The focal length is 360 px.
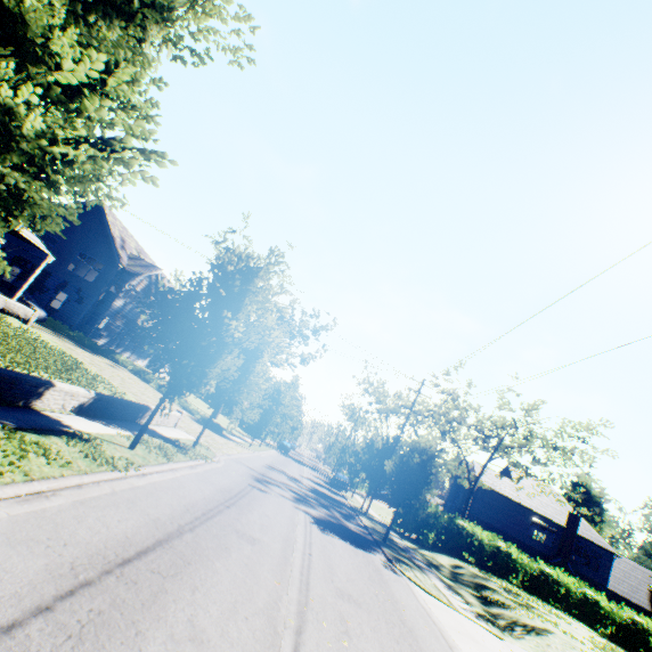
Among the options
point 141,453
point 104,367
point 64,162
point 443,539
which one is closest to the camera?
point 64,162

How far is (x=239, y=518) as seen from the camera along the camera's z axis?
32.8ft

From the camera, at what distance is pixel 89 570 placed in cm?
446

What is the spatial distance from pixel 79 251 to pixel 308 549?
32925 mm

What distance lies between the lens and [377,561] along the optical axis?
46.2ft

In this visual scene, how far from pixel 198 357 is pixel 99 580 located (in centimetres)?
662

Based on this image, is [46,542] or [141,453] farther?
[141,453]

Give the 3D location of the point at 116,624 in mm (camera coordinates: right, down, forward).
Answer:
(-2263, 3228, 3832)

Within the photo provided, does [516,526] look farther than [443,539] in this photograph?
Yes

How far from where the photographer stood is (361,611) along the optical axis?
8.00 metres

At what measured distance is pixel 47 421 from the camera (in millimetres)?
8943

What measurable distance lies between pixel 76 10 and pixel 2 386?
8.38 m

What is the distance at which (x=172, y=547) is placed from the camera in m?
6.21

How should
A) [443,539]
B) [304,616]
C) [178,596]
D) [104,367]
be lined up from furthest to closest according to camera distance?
[443,539] → [104,367] → [304,616] → [178,596]

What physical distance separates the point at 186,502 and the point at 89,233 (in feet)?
106

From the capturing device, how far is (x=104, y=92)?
151 inches

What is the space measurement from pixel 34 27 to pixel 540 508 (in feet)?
166

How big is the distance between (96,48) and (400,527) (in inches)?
1316

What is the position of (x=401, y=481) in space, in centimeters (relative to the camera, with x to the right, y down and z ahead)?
(408, 844, 1960)

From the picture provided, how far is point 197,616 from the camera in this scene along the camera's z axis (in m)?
4.71

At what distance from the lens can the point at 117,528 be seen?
19.3 ft

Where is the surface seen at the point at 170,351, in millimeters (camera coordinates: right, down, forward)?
(-4873, 820, 11312)

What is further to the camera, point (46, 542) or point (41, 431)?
point (41, 431)
